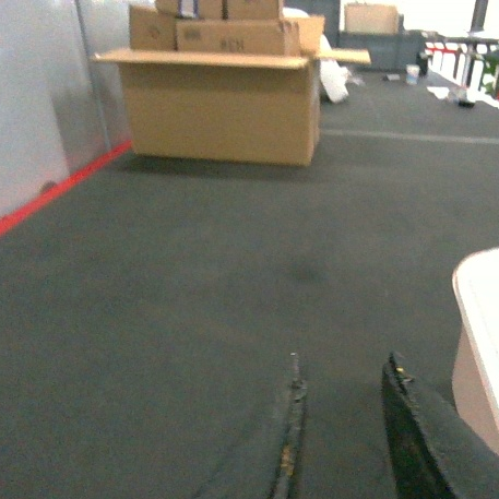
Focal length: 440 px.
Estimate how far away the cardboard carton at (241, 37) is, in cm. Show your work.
Physical span ≈ 28.0 cm
Opposite edges: (177, 37), (298, 37)
Apparent span = 298 - 177 = 121 px
Distance = focal length * physical span / apparent span = 440 * 28.0 / 121 = 101.8 cm
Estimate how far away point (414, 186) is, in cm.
100.9
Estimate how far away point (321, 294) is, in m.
0.622
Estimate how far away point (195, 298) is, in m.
0.607
